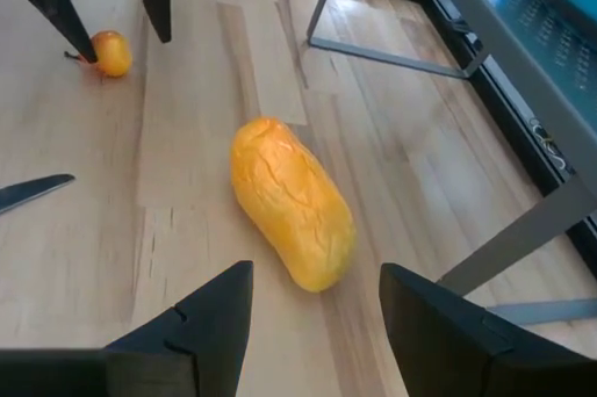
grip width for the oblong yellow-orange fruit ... 2.1 in
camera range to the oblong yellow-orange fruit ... 8.6 in
